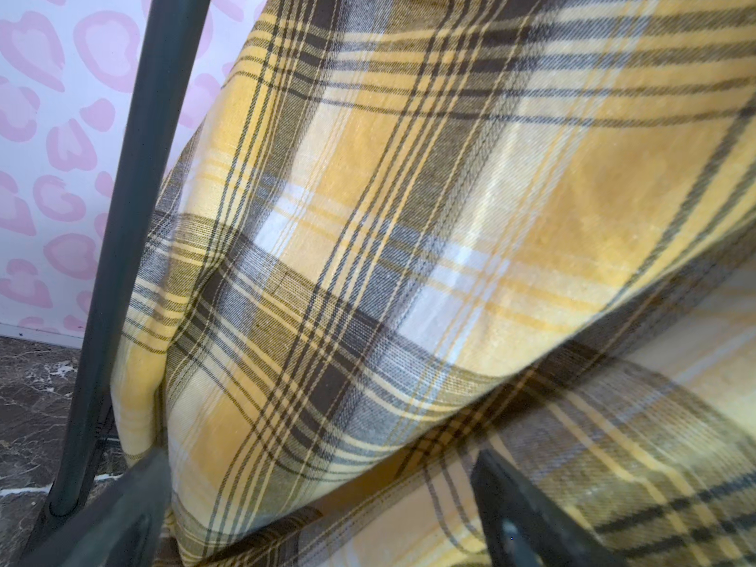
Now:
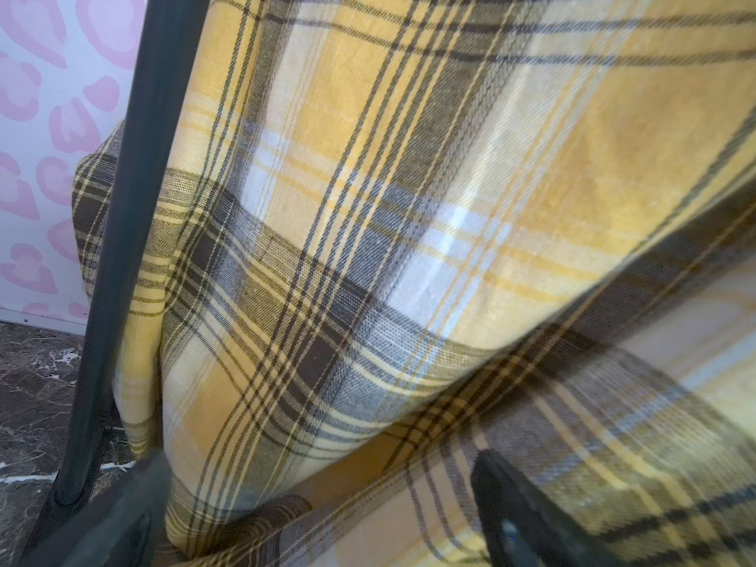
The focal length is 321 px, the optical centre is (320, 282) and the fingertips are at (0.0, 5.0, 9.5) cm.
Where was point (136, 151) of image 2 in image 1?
[131, 178]
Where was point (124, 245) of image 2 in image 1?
[118, 264]
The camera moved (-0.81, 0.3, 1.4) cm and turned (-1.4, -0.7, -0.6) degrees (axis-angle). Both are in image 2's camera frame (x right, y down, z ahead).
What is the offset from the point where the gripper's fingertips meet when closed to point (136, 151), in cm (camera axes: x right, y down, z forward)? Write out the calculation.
Match in image 1: (131, 178)
Lens distortion: small, but non-square pixels can throw off triangulation
Depth ≈ 15.8 cm
Right of the camera ≈ -9.0 cm
Down from the camera ≈ -6.1 cm
From the fingertips = (right, down, depth) − fingertips = (-9.0, -6.1, 15.8) − (0.0, 5.0, 9.5) = (-9.0, -11.1, 6.3) cm
Between the fingers? no
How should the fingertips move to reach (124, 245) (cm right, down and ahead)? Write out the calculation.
Match in image 1: (118, 264)
Lens distortion: small
Without the rotation = (118, 264) rotated by (1.4, 0.7, 0.6) degrees = (123, 254)
Parallax in y = 254 − 245 = 9 px, too small to triangulate
Depth ≈ 18.6 cm
Right of the camera ≈ -11.4 cm
Down from the camera ≈ -2.0 cm
From the fingertips = (right, down, depth) − fingertips = (-11.4, -2.0, 18.6) − (0.0, 5.0, 9.5) = (-11.4, -7.0, 9.1) cm
Between the fingers? no
